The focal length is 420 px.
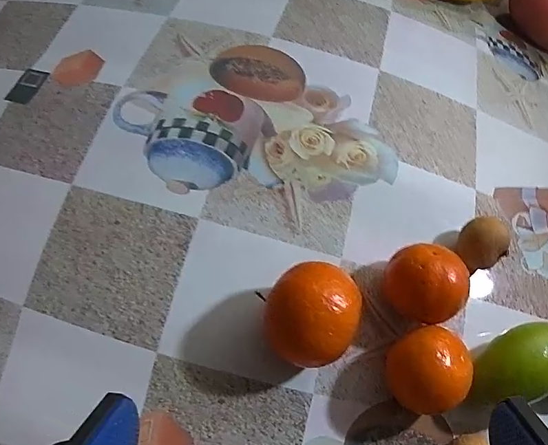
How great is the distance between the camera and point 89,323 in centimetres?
16.5

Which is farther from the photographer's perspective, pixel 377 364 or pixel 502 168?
pixel 502 168

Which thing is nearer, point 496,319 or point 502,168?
point 496,319

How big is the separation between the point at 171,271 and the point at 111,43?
0.488 feet

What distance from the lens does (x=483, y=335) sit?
0.603ft

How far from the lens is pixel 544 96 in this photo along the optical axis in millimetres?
259

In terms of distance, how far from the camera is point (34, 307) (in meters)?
0.165

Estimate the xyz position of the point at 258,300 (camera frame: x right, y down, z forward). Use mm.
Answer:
(-7, 33, 179)

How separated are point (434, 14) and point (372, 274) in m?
0.213

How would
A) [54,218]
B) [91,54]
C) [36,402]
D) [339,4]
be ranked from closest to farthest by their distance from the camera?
1. [36,402]
2. [54,218]
3. [91,54]
4. [339,4]

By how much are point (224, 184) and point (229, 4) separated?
5.28 inches

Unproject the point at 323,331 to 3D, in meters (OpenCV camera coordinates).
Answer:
(0.017, 0.038, 0.141)

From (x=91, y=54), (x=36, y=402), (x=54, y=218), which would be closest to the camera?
(x=36, y=402)

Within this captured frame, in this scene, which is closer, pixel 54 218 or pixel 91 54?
pixel 54 218

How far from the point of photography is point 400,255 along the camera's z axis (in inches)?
6.67

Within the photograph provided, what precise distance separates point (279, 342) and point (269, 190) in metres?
0.079

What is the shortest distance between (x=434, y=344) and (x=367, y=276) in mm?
49

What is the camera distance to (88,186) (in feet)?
0.624

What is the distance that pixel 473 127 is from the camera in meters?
0.234

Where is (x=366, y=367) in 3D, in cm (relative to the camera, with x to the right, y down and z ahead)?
(4.0, 6.3, 17.2)

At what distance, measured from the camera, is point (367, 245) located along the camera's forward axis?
7.67 inches

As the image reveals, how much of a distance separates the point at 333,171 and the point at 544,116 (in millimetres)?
174

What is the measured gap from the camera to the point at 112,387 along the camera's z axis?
0.512ft
